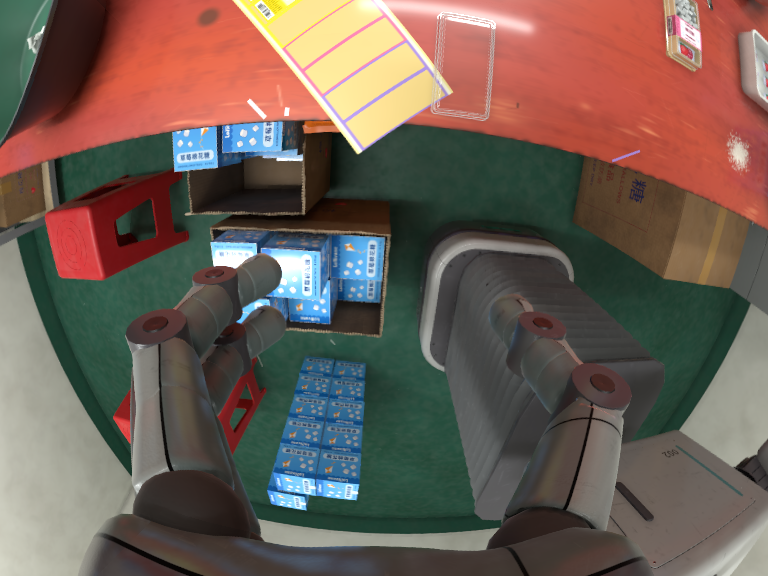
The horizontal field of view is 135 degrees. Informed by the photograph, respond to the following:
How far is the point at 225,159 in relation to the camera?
59.6 cm

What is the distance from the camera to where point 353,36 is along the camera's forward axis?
10.16 inches

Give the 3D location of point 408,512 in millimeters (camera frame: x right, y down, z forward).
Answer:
(182, 1664, 2022)

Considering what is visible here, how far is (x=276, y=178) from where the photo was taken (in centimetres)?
103.1

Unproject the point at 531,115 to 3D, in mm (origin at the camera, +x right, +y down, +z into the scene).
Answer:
(157, -184, 290)

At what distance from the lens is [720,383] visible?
1.265 m

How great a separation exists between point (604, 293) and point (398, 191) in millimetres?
1002

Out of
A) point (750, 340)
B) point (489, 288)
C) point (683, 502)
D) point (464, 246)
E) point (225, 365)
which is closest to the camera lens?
point (225, 365)

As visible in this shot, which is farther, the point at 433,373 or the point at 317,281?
the point at 433,373

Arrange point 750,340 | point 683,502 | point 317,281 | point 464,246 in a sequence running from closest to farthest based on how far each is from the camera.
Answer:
1. point 683,502
2. point 317,281
3. point 464,246
4. point 750,340

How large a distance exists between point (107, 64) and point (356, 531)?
106.15 inches

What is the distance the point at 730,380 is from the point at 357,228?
2.448 metres

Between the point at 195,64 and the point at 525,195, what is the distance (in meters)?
1.065

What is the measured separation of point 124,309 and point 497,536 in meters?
1.813

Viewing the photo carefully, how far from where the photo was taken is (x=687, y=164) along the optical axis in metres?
0.292

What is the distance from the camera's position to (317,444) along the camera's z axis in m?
0.954

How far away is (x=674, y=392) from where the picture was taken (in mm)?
1549

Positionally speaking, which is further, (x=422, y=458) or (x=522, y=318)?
(x=422, y=458)

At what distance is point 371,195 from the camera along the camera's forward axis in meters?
1.064

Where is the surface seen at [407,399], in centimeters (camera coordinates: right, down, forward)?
(11.0, 52.2, 146.7)

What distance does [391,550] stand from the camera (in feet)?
0.106

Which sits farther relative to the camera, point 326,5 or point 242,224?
point 242,224

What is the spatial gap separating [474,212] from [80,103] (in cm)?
110.6
